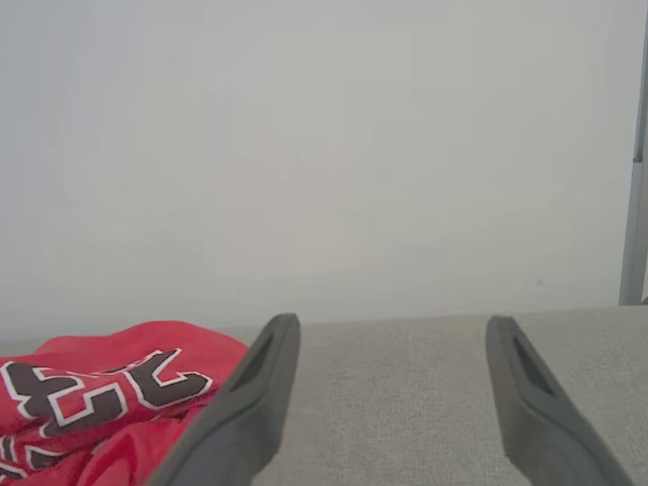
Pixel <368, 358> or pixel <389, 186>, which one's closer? pixel <368, 358>
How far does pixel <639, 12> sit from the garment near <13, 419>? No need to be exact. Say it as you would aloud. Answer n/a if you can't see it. six hundred twenty-five millimetres
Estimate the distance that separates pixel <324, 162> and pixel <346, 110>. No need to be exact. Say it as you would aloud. sixty-five millimetres
